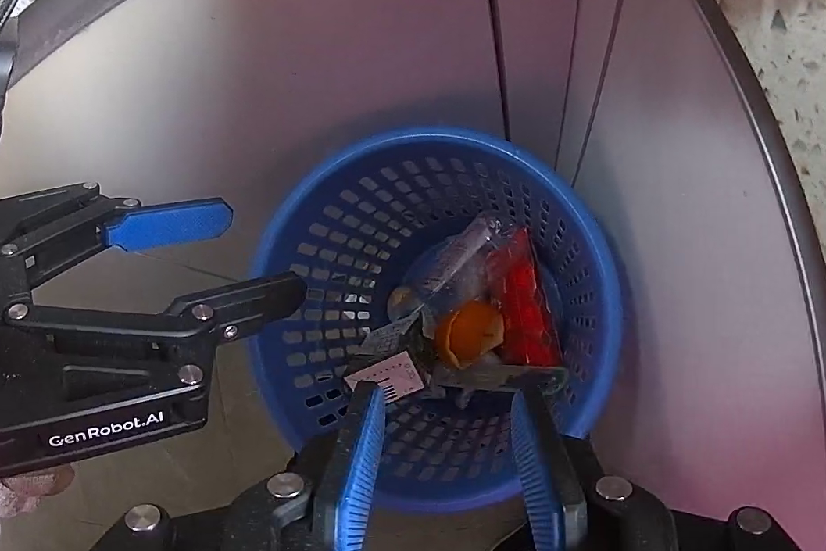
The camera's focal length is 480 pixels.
The peel — how long is it (m)? Round it. Digits only.
0.07
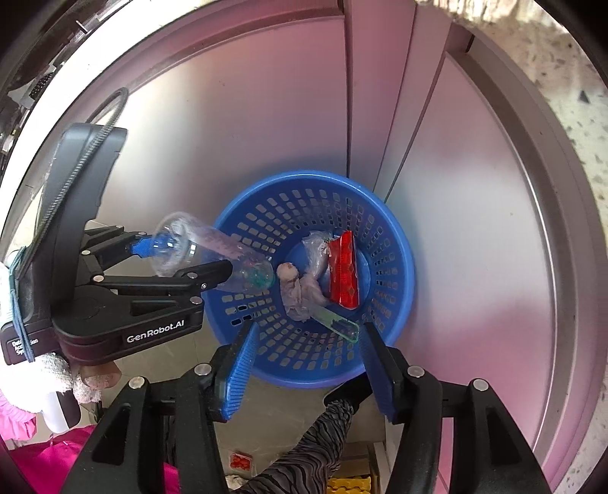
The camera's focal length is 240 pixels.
The red wrapper — how long is it (m)? Round it. Digits only.
0.13
